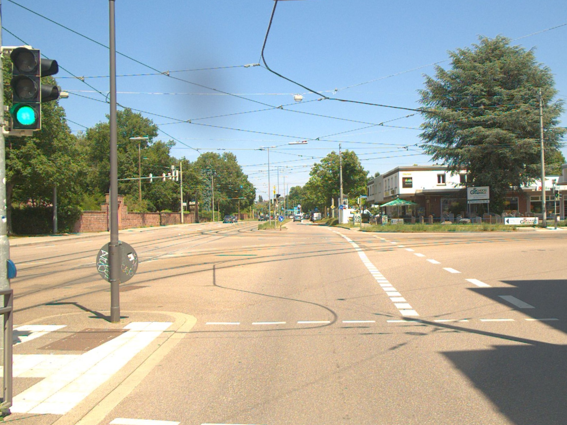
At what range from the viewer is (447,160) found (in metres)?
59.9

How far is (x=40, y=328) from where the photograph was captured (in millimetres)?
7914

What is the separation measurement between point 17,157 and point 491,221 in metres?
41.4

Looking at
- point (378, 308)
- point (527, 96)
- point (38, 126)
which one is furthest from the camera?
point (527, 96)

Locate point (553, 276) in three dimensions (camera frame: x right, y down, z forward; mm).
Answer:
(6289, 1424, 13347)

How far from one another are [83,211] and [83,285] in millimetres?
45478

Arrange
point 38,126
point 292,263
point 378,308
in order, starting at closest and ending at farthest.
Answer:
point 38,126
point 378,308
point 292,263

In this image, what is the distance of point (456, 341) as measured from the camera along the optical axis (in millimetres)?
6833

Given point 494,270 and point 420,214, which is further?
point 420,214

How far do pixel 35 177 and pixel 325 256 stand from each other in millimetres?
33002

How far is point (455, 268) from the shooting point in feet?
51.9

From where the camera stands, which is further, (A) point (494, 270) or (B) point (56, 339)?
(A) point (494, 270)

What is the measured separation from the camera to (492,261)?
1763 cm

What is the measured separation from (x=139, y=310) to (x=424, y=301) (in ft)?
15.9

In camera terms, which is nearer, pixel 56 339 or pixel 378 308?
pixel 56 339

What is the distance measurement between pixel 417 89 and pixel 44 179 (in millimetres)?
37409

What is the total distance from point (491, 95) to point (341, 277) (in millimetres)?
49416

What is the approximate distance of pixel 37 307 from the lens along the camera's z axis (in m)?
10.1

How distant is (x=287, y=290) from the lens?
38.8ft

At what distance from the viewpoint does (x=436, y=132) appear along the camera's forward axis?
2338 inches

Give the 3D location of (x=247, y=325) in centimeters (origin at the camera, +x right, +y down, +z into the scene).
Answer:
(-50, 152, 827)

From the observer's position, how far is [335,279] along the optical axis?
45.1 ft

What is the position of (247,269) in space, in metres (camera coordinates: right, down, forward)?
(-1.00, 1.53, 16.57)
